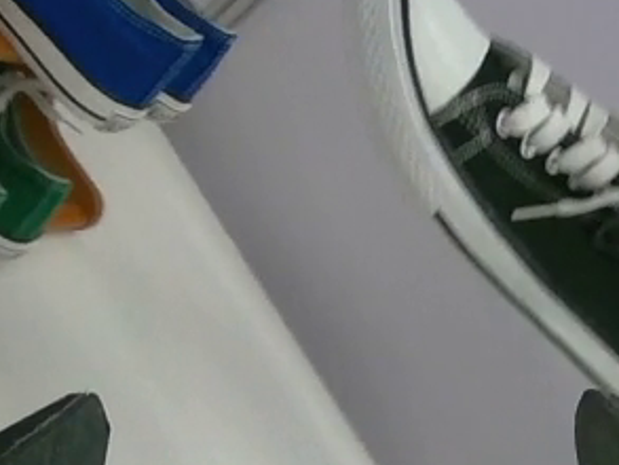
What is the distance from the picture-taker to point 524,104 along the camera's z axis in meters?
0.338

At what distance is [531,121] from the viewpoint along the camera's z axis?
1.107ft

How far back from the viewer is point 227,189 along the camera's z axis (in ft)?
3.217

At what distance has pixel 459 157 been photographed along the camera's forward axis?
0.336m

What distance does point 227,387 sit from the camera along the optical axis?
72.3 cm

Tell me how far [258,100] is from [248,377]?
0.346 m

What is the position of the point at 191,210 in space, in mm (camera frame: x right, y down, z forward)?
(-124, -22, 881)

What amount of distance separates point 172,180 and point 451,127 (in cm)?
59.1

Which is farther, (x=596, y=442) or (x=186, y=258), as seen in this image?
(x=186, y=258)

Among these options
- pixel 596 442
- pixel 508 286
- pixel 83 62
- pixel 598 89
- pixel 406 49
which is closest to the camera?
pixel 596 442

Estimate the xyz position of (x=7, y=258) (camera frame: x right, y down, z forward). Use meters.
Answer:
(-0.222, 0.020, 0.614)

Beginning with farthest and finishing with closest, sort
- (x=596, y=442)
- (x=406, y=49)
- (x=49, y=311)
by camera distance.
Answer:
(x=49, y=311)
(x=406, y=49)
(x=596, y=442)

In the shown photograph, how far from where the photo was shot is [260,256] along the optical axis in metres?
0.961

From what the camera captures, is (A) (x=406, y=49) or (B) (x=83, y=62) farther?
(B) (x=83, y=62)

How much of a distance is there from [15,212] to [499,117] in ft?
1.132

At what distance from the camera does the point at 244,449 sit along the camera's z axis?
2.255 ft

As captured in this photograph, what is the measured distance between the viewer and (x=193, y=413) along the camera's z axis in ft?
2.188

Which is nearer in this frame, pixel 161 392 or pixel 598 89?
pixel 161 392

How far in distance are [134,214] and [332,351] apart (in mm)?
278

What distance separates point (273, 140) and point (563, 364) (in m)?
0.402

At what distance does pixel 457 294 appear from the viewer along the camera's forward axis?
2.826ft

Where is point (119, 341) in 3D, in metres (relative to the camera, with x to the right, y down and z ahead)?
(-0.150, 0.087, 0.654)

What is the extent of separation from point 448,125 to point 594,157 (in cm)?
7.2
